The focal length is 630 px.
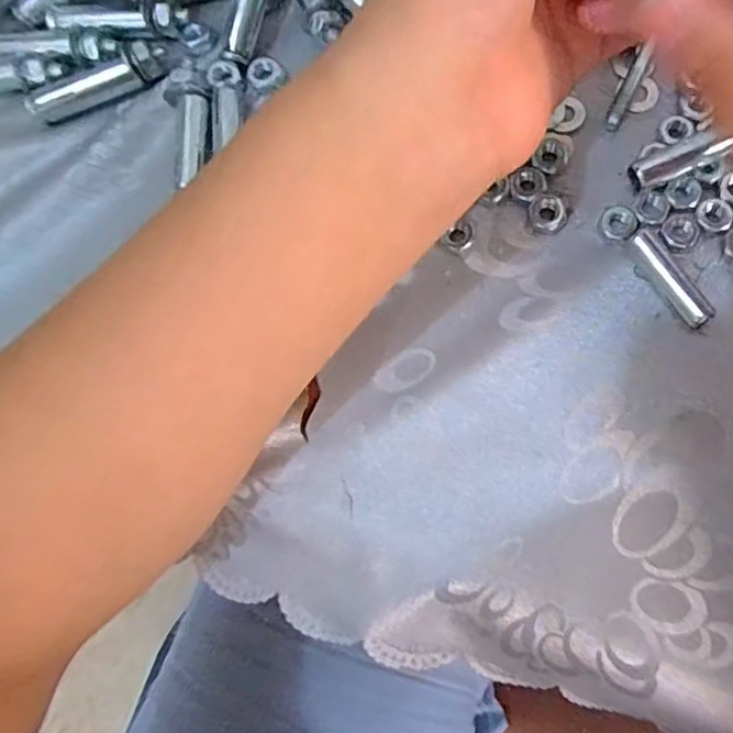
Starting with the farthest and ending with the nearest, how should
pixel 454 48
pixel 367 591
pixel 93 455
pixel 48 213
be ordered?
pixel 48 213
pixel 367 591
pixel 93 455
pixel 454 48

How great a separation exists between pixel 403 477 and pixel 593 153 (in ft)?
0.457

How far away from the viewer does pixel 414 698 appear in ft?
1.197

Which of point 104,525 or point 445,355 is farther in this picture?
point 445,355

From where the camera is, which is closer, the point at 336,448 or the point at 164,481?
the point at 164,481

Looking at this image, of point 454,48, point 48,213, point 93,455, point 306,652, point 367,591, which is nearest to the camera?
point 454,48

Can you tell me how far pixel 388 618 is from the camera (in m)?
0.218

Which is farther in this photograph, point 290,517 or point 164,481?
point 290,517

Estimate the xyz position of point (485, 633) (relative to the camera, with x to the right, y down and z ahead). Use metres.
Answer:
(0.041, 0.088, 0.209)

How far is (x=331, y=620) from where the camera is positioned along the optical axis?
227 millimetres

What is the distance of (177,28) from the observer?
0.266 m

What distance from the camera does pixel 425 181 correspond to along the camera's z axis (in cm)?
15.4

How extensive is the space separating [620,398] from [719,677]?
9.2cm

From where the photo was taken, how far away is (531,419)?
0.687 ft

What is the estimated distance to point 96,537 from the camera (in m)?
0.195

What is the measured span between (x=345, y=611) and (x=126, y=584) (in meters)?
0.068

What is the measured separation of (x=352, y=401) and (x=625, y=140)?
0.141 metres

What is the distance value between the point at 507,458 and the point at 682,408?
0.063 meters

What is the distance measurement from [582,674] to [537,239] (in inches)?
5.90

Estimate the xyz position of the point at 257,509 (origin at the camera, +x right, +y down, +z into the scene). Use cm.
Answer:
(-3.4, 4.8, 22.9)

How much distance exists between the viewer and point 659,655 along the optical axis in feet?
0.611

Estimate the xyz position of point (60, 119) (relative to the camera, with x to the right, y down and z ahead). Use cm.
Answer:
(-11.4, -9.8, 27.4)

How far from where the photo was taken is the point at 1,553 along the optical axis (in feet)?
0.635
